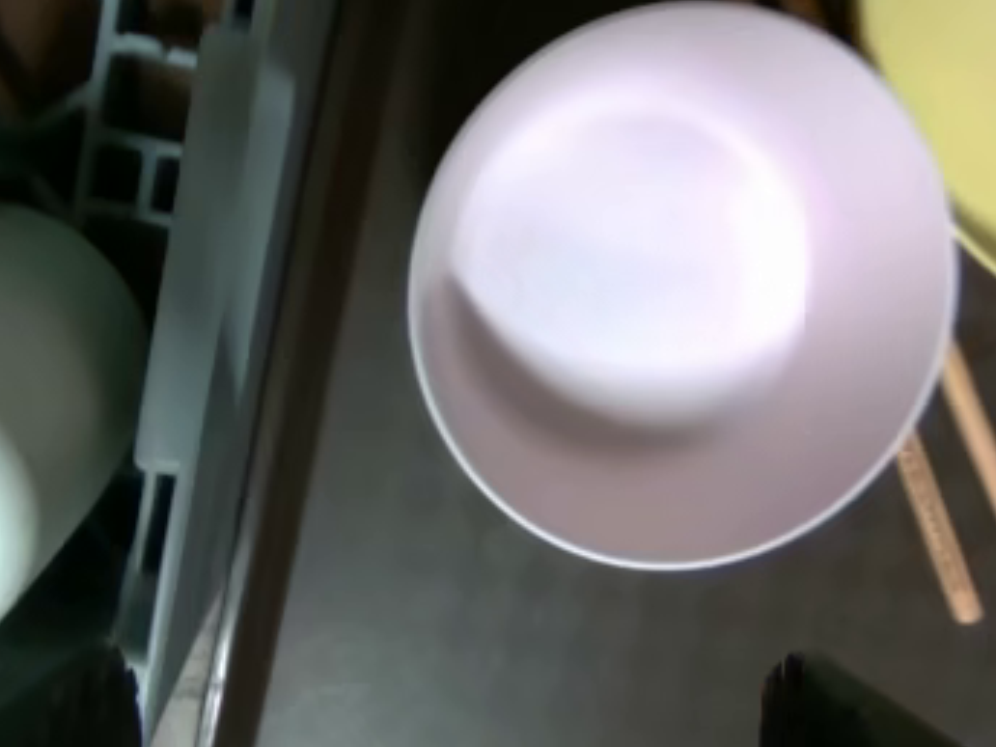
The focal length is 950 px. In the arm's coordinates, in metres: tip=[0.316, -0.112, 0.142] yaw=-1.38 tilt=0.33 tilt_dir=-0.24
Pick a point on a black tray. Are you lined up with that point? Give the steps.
Black tray: pixel (482, 707)
Spot straight below the gripper: (355, 416)
Gap right in the image ≈ 0.035 m
Gap up in the image ≈ -0.083 m
Image right, in the arm's axes = (cos(yaw), sin(yaw)) = (cos(-1.38), sin(-1.38)) = (0.190, -0.982)
Image up, in the arm's axes = (-sin(yaw), cos(yaw)) = (0.982, 0.190)
Move = gap right * image right + gap up * image up = 0.035 * (0.190, -0.982) + (-0.083) * (0.982, 0.190) = (-0.075, -0.050) m
Target = tip + move = (0.316, -0.112) + (-0.075, -0.050) = (0.241, -0.162) m
Distance to move = sqrt((-0.075)^2 + (-0.050)^2) = 0.090 m
Lined up (within 0.02 m)? 0.090 >= 0.02, so no
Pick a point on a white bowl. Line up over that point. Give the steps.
White bowl: pixel (681, 267)
Spot straight below the gripper: (355, 416)
Gap right in the image ≈ 0.085 m
Gap up in the image ≈ 0.038 m
Image right, in the arm's axes = (cos(yaw), sin(yaw)) = (cos(-1.38), sin(-1.38)) = (0.190, -0.982)
Image up, in the arm's axes = (-sin(yaw), cos(yaw)) = (0.982, 0.190)
Move = gap right * image right + gap up * image up = 0.085 * (0.190, -0.982) + 0.038 * (0.982, 0.190) = (0.053, -0.076) m
Target = tip + move = (0.316, -0.112) + (0.053, -0.076) = (0.369, -0.188) m
Distance to move = sqrt(0.053^2 + (-0.076)^2) = 0.093 m
Lined up to begin with (within 0.02 m)? 0.093 >= 0.02, so no
